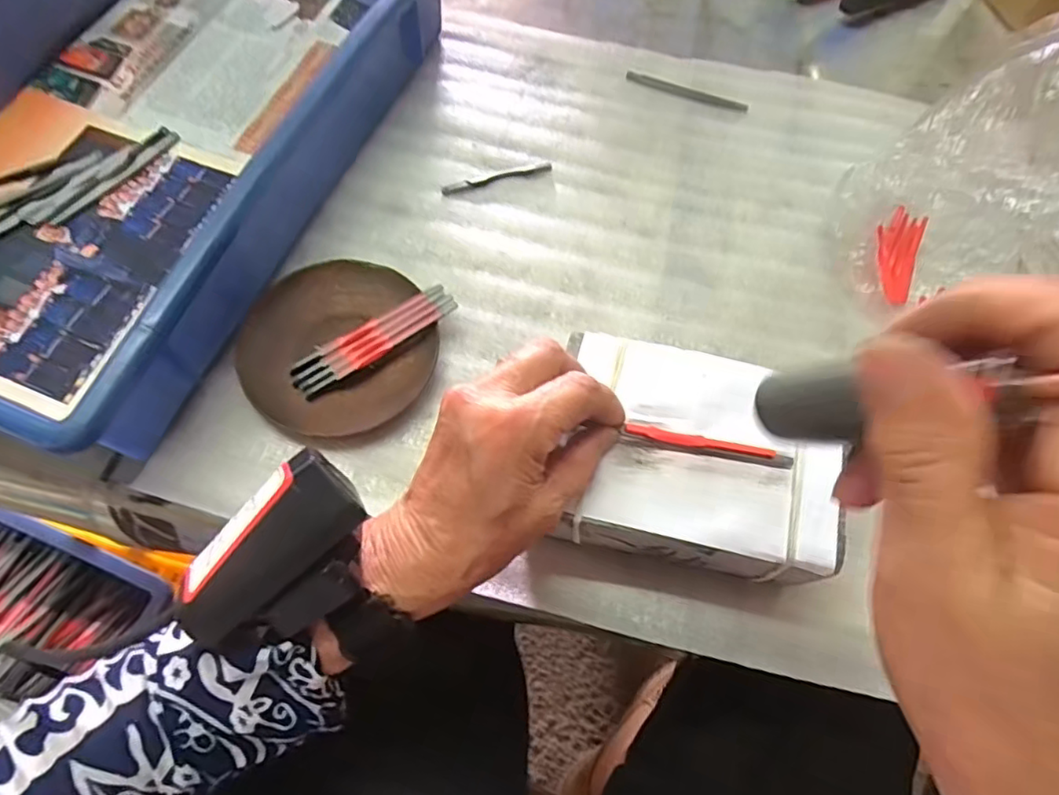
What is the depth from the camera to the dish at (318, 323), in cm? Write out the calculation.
Edges: (234, 348), (440, 348)
Physical span across the view ≈ 12.4 cm
Apparent span = 440 - 234 = 206 px
Focal length ≈ 600 px
Depth = focal length × physical span / apparent span = 600 × 12.4 / 206 = 36.1 cm
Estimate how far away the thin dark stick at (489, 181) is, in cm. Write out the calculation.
Edges: (440, 191), (552, 165)
Physical span across the view ≈ 8.2 cm
Apparent span = √((552 - 440)² + (191 - 165)²) = 115 px
Depth = focal length × physical span / apparent span = 600 × 8.2 / 115 = 42.8 cm
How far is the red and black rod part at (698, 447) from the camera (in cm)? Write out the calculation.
Edges: (623, 430), (791, 464)
Physical span across the view ≈ 8.1 cm
Apparent span = √((791 - 623)² + (464 - 430)²) = 171 px
Depth = focal length × physical span / apparent span = 600 × 8.1 / 171 = 28.4 cm
